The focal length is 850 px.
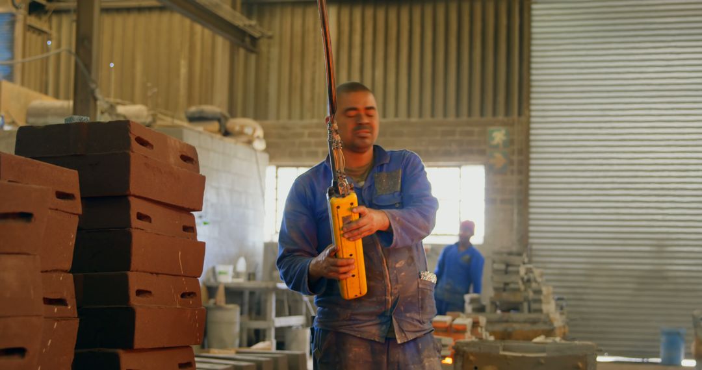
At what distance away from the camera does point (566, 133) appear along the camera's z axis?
14898mm

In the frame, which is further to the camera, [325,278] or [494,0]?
[494,0]

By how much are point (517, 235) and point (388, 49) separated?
4.06 meters

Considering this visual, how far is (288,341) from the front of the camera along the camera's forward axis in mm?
12750

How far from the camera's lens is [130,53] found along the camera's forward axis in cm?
1592

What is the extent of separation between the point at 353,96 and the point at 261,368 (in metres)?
2.81

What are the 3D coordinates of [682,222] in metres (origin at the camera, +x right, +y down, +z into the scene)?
(5.65, 0.65, 14.42)

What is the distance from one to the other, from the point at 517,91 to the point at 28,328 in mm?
12880

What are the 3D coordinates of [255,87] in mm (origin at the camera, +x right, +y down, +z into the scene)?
(-1806, -1830, 15953)

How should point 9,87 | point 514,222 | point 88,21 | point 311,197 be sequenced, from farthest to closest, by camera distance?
point 514,222 → point 9,87 → point 88,21 → point 311,197

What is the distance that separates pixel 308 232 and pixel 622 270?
1196 centimetres

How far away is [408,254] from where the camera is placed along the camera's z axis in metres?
3.47

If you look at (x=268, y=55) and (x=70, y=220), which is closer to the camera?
(x=70, y=220)

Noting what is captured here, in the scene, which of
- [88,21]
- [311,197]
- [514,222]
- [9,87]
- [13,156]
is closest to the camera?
[13,156]

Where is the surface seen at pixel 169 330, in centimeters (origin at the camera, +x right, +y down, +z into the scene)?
(-86, 70, 404)

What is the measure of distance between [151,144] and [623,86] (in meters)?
12.2

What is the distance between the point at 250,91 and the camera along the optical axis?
15922mm

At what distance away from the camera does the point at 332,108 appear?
11.3ft

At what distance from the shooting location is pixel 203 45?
15.7m

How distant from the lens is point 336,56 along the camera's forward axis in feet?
51.0

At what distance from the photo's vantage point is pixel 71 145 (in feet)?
12.9

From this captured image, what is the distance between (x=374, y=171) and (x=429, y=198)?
0.27 metres

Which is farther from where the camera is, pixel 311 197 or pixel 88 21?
pixel 88 21
